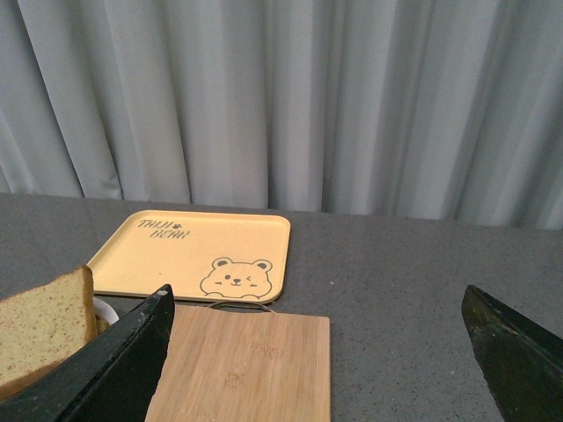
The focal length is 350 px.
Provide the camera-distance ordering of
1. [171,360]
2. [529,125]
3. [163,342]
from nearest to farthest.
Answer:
[163,342] → [171,360] → [529,125]

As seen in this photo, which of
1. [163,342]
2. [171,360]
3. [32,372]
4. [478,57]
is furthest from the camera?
[478,57]

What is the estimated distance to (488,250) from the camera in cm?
60.3

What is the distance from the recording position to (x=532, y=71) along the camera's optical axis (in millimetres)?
558

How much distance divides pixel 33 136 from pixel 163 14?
0.365 metres

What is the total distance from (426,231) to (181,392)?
1.639 ft

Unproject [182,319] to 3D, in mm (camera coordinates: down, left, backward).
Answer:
(134, 127, -447)

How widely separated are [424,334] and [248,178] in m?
0.416

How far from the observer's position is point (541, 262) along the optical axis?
22.58 inches

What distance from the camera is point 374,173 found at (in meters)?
0.674

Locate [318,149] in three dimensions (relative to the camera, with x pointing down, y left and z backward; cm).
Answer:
(-12.5, -7.0, -66.7)

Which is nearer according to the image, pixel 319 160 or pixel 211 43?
pixel 211 43

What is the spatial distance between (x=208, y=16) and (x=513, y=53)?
49.8cm

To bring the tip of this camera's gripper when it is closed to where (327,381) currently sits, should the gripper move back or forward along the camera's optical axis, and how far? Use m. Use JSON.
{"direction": "forward", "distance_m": 0.270}

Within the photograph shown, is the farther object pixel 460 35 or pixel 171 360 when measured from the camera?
pixel 460 35

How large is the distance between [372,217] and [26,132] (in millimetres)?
703

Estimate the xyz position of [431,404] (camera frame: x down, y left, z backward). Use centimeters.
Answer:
(19.9, -15.7, -36.5)

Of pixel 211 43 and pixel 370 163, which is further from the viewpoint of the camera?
pixel 370 163

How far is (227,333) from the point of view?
1.407ft

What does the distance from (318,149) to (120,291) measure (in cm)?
41.6

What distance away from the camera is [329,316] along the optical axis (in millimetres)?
470

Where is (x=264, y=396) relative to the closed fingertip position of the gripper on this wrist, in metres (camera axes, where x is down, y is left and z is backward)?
(0.163, 0.026, -0.256)

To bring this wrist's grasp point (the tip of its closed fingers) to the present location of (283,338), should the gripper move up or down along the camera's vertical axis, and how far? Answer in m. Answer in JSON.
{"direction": "down", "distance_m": 0.126}

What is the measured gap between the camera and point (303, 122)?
0.635 metres

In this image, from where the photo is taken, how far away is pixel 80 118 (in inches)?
25.67

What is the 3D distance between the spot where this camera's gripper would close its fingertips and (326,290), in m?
0.428

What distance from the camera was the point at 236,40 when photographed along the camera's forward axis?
55.7cm
